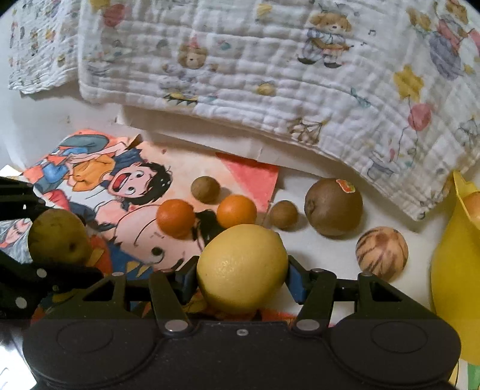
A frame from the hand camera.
Prompt: Scanning the image like a line of English text, which would you come to first, the yellow lemon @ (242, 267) or the striped round fruit @ (382, 249)?
Response: the yellow lemon

Prompt: If the striped round fruit @ (382, 249) is tapped gently on its left side as the camera sees it, so it shifts a bit, are the yellow lemon and the striped round fruit @ (382, 249) further apart or closer together afterwards?
Response: further apart

